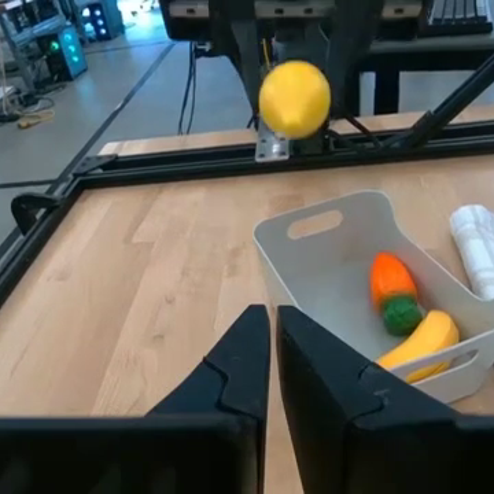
Query: Looking from the camera, should the label 'the banana is on the right of the lemon' be rejected?
Result: no
Query: If you traced a finger across the picture starting from its right side, would it hit the lemon after the banana?
Result: yes
